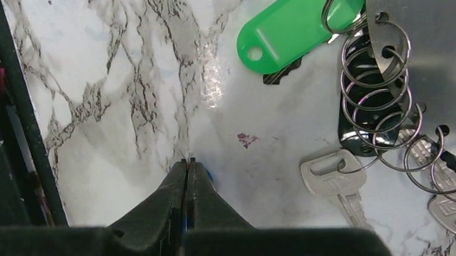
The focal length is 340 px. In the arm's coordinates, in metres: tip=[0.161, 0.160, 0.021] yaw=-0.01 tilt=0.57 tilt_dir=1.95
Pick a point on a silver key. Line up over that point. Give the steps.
Silver key: at (337, 187)
Where the gripper would land: (195, 158)
Gap right in the picture ≈ 0.064 m
Gap up in the picture ≈ -0.006 m
Picture right, in the arm's axes = (cos(yaw), sin(yaw)) = (cos(-0.01), sin(-0.01)) = (1.000, -0.010)
Picture up, in the arm's axes = (-sin(yaw), cos(yaw)) = (0.010, 1.000)
Move = gap right × picture right + gap up × picture up = 0.064 × (1.000, -0.010) + (-0.006) × (0.010, 1.000) = (0.064, -0.007) m
Goal = tip + move = (0.161, 0.160) + (0.064, -0.007) = (0.225, 0.153) m
Distance to move = √(0.064² + (-0.007)²) = 0.064 m
Lined up to begin with (within 0.02 m)? 0.064 ≥ 0.02, so no
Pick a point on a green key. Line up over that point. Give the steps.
Green key: at (285, 31)
Where the gripper would land: (195, 158)
Gap right in the picture ≈ 0.037 m
Gap up in the picture ≈ 0.058 m
Picture right, in the arm's axes = (cos(yaw), sin(yaw)) = (cos(-0.01), sin(-0.01)) = (1.000, -0.010)
Picture up, in the arm's axes = (-sin(yaw), cos(yaw)) = (0.010, 1.000)
Move = gap right × picture right + gap up × picture up = 0.037 × (1.000, -0.010) + 0.058 × (0.010, 1.000) = (0.038, 0.058) m
Goal = tip + move = (0.161, 0.160) + (0.038, 0.058) = (0.199, 0.218) m
Distance to move = √(0.038² + 0.058²) = 0.069 m
Lined up to begin with (within 0.02 m)? 0.069 ≥ 0.02, so no
